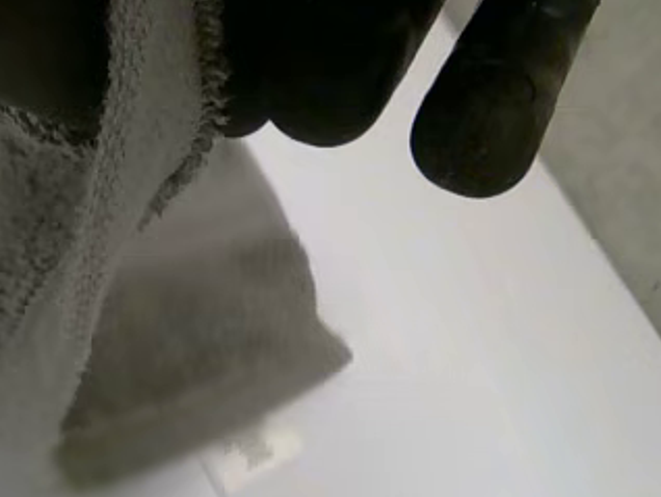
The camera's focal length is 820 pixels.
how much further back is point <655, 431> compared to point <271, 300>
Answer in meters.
0.164 m
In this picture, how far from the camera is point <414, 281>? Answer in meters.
0.522 m
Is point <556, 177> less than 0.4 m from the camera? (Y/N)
N
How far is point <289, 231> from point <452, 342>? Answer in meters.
0.128 m
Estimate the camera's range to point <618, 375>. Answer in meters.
0.604 m
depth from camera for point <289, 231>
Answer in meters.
0.465 m
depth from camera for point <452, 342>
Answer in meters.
0.519 m
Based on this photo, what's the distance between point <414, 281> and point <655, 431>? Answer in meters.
0.214 m
